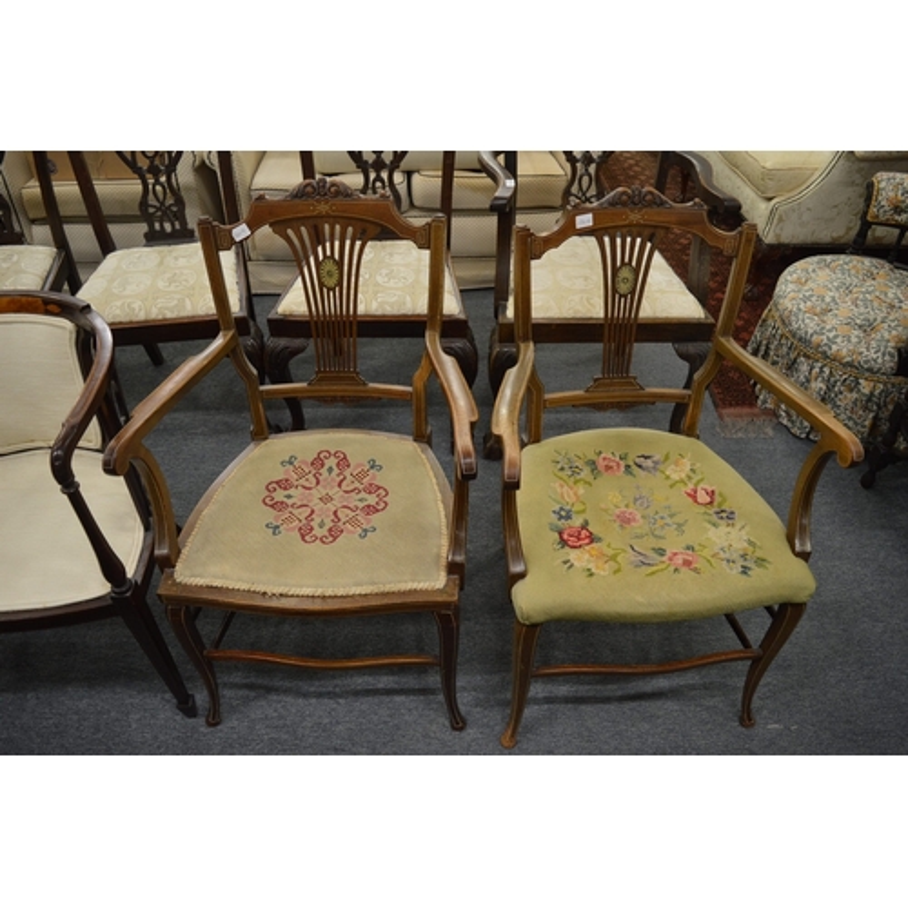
In real life, the beige cushion at (647,531) is about 0.49 m long.
